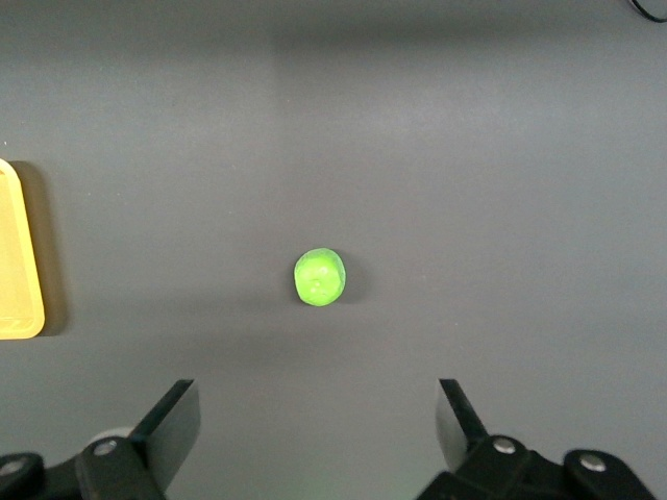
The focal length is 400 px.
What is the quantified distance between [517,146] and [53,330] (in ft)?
2.429

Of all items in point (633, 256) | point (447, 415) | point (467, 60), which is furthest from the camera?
point (633, 256)

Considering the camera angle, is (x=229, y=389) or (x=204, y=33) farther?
(x=229, y=389)

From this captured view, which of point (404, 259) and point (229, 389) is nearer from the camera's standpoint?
point (404, 259)

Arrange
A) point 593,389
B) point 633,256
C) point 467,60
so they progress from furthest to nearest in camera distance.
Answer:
point 593,389 > point 633,256 > point 467,60

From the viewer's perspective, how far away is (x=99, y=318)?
2.020 feet

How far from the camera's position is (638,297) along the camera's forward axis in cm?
57.6

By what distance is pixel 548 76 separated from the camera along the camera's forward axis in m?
0.525

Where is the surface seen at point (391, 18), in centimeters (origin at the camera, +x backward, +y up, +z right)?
(-52.0, 30.3, 7.2)

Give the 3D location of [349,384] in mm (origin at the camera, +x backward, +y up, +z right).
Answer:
(-620, -205, 21)

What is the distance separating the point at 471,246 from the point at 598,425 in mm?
352

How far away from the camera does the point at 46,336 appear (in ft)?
2.052

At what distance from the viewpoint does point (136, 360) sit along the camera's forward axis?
0.627 meters

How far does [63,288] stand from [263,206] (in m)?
0.336

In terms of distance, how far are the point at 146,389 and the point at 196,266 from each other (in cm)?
22.3

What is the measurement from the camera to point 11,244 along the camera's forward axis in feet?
1.955

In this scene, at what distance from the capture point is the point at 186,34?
0.533 meters

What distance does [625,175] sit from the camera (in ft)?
1.787

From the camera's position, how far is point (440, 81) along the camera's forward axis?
0.532 metres

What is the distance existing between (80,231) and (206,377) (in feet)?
0.946

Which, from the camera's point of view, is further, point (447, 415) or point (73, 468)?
point (447, 415)

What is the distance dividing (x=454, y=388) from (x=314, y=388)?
0.520 metres

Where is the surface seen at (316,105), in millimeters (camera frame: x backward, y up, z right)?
(-544, 197, -27)
